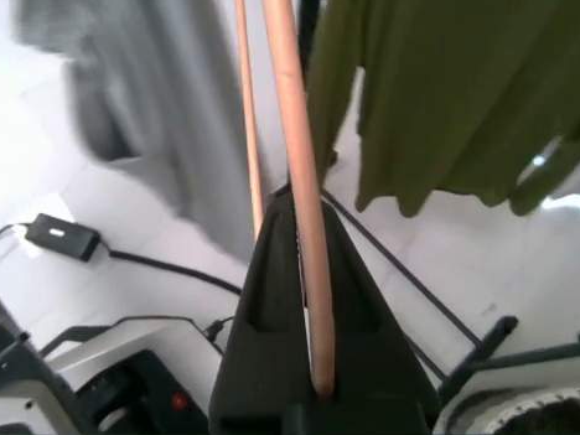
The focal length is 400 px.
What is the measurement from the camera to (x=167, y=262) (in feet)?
3.914

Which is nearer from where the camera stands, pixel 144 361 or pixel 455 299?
pixel 144 361

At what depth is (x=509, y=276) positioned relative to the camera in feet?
4.007

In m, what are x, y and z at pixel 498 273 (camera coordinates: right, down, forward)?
(0.621, 0.166, 1.226)

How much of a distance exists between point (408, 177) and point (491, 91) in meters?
0.223

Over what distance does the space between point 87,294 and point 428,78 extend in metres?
1.060

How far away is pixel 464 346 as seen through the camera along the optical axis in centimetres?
114.0

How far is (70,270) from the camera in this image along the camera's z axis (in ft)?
3.789

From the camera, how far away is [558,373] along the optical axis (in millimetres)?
1106

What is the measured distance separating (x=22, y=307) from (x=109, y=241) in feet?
0.998

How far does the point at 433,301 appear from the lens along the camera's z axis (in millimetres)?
1184

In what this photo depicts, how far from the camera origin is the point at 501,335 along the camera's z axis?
3.675 feet

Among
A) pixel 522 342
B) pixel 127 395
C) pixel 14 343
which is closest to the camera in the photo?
pixel 14 343

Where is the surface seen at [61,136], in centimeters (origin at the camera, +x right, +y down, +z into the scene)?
(-80.6, -28.5, 135.1)

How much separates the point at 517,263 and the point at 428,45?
0.981 metres

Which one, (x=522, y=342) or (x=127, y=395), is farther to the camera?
(x=522, y=342)

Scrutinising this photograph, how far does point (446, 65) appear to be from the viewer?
19.99 inches

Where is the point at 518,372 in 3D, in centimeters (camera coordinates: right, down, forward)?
(60.9, 41.4, 109.6)

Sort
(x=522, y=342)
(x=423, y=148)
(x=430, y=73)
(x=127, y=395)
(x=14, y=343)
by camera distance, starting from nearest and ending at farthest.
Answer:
1. (x=14, y=343)
2. (x=430, y=73)
3. (x=423, y=148)
4. (x=127, y=395)
5. (x=522, y=342)

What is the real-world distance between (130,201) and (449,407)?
1101 mm

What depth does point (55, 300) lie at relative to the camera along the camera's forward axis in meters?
1.114

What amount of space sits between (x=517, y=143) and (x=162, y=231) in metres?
0.972

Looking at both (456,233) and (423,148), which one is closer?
(423,148)
